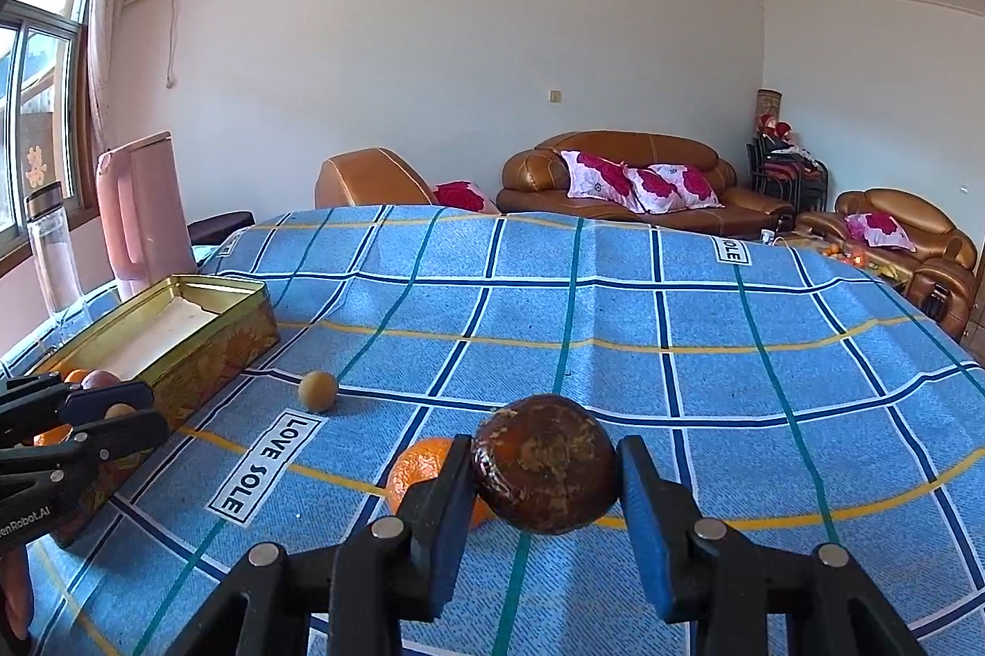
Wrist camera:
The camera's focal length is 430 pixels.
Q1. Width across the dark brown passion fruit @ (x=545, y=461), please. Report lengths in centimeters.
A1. 3.7 cm

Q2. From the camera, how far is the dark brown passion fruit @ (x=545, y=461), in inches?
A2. 4.1 in

